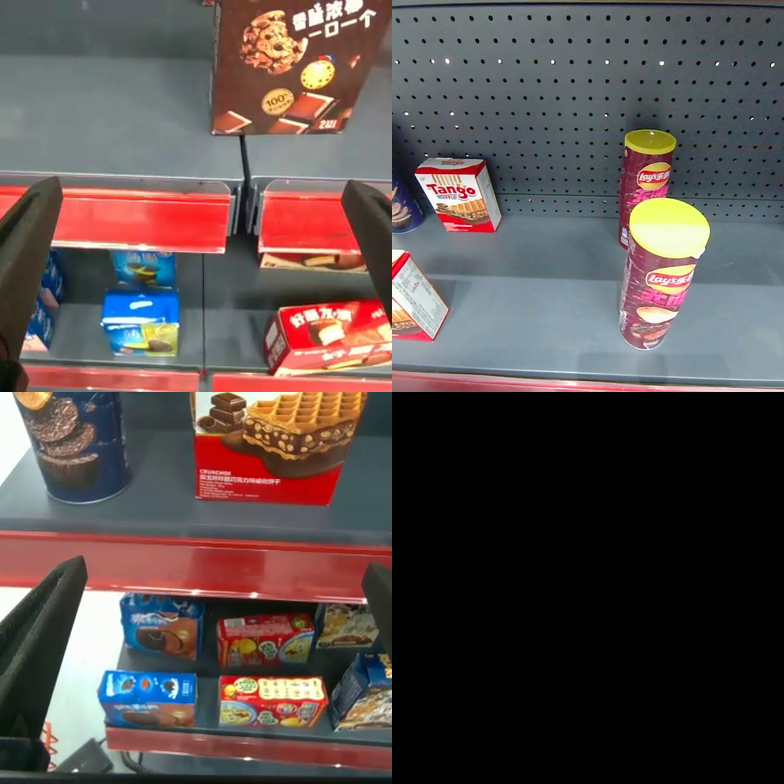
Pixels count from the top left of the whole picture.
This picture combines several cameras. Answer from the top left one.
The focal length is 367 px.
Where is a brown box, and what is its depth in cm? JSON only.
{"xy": [298, 67], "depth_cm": 21.0}
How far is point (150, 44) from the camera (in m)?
0.325
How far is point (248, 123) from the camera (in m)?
0.240
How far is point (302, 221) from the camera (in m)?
0.226
